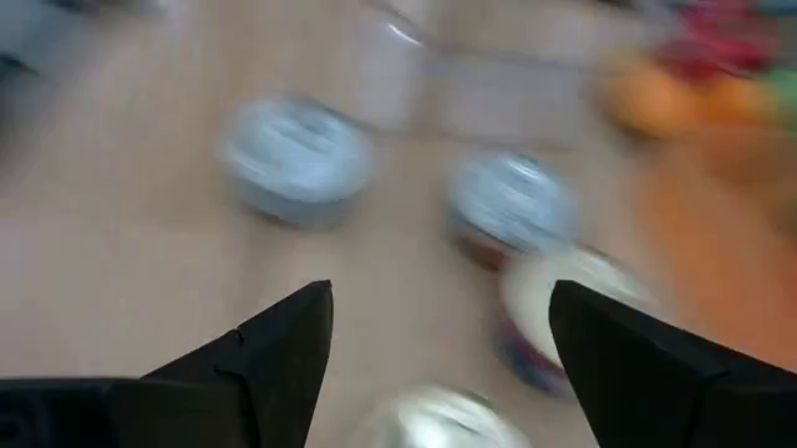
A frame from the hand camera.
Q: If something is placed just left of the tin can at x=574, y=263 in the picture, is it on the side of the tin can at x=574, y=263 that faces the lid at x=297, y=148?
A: Yes.
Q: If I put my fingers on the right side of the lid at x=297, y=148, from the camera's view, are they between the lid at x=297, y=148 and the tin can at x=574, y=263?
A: Yes.
